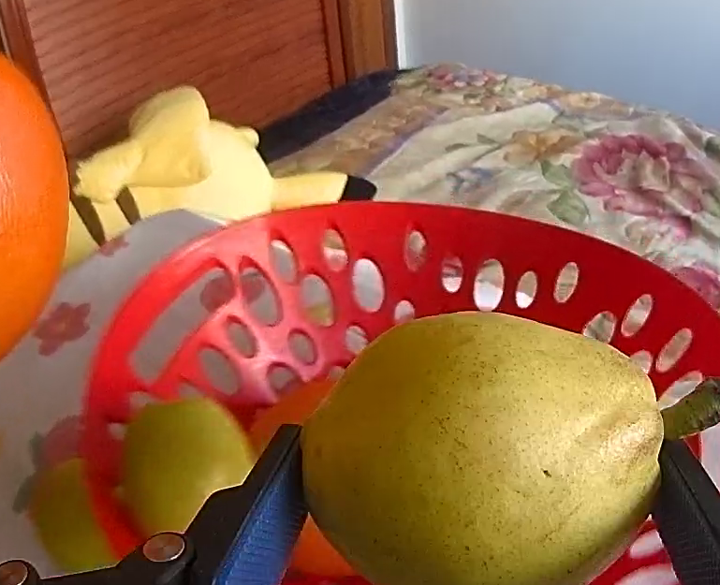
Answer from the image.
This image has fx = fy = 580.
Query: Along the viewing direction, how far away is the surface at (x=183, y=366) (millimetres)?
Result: 250 millimetres or so.
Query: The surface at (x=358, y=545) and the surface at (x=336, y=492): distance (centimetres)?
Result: Approximately 1.0 centimetres.
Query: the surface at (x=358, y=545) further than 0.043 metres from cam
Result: yep
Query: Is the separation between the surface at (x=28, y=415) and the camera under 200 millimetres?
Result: nope
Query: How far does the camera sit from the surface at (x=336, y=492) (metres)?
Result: 0.095 metres from the camera.
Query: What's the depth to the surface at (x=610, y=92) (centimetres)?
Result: 183.9 centimetres from the camera.
